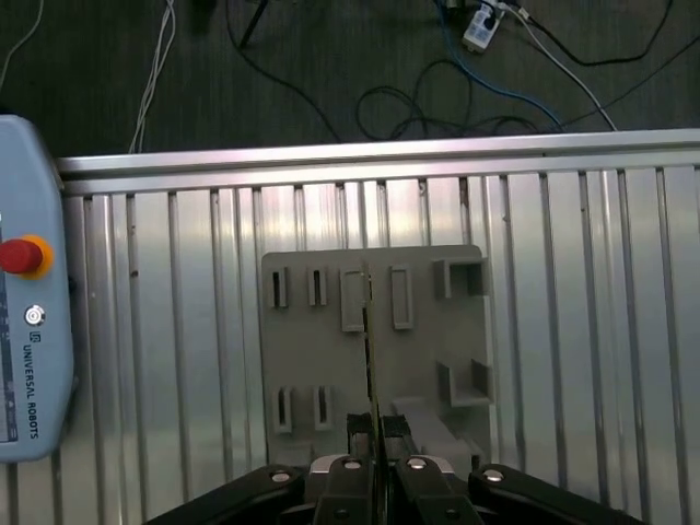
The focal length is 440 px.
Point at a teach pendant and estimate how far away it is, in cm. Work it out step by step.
Pixel: (33, 328)
Opposite edges: (37, 135), (37, 459)
Span in the image = 459 - 135 = 324 px
Real span ≈ 27.8 cm
Depth = focal length × real span / span in the image = 440 × 27.8 / 324 = 37.8 cm
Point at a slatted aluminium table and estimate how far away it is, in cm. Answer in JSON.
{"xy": [613, 306], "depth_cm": 42.2}
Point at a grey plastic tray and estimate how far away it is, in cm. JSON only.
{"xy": [416, 361], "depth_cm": 40.4}
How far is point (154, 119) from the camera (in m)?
1.246
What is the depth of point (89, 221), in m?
0.410
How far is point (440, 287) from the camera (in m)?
0.386
